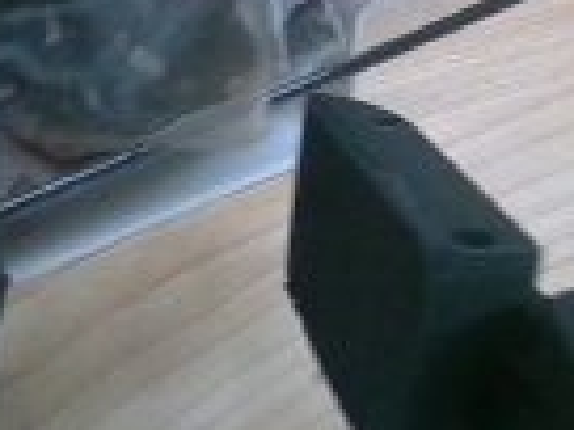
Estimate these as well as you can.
deeper object, pixel (90,158) vs pixel (69,314) ... pixel (69,314)
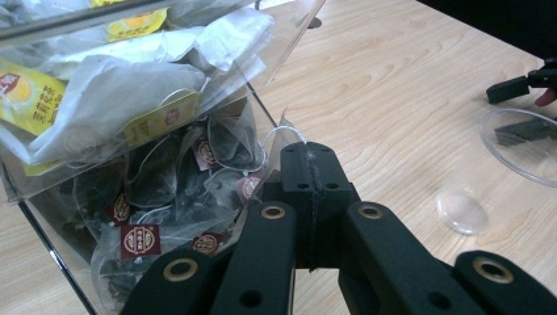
deeper object, pixel (368,231) vs pixel (493,218) ... pixel (493,218)
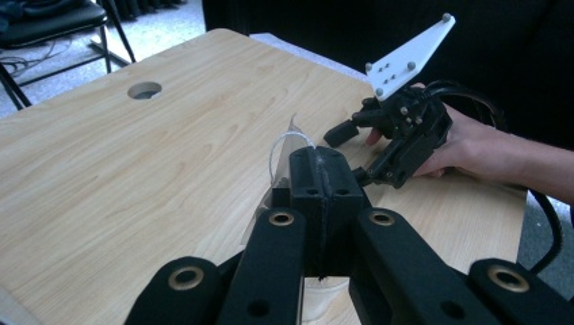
deeper object, pixel (475,239) vs pixel (234,95) ... pixel (234,95)
